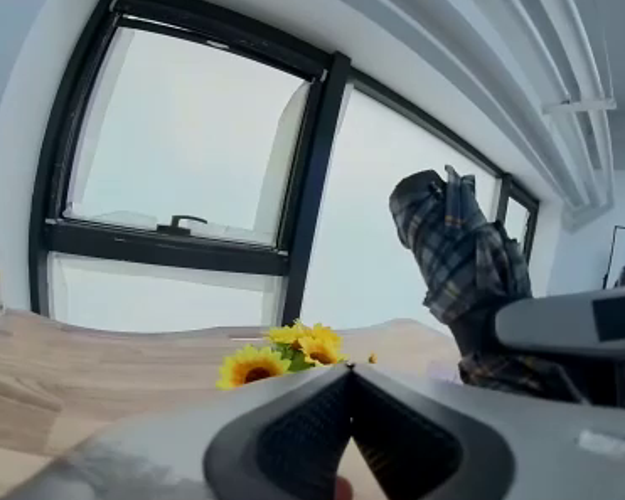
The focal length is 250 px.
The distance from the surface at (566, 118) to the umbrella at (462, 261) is 1756 mm.
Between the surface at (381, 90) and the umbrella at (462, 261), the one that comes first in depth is the umbrella at (462, 261).
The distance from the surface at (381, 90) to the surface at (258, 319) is 1145 mm.
